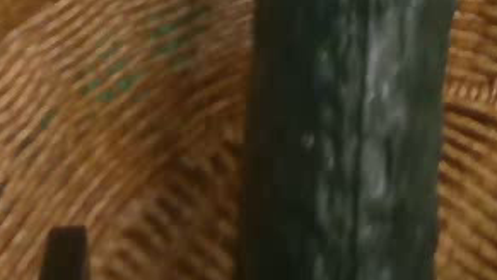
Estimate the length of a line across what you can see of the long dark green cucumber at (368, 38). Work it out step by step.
Physical span: about 3.6 cm
Opposite edges: (255, 28), (446, 45)
Apparent span = sqrt((446 - 255)^2 + (45 - 28)^2) = 192 px
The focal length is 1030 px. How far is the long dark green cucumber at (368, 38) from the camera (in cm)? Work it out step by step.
Depth = focal length * physical span / apparent span = 1030 * 3.6 / 192 = 19.3 cm
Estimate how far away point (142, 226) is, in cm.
26.6
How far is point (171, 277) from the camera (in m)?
0.263
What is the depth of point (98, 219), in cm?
26.4
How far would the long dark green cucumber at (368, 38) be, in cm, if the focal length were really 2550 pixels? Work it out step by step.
Depth = focal length * physical span / apparent span = 2550 * 3.6 / 192 = 47.8 cm
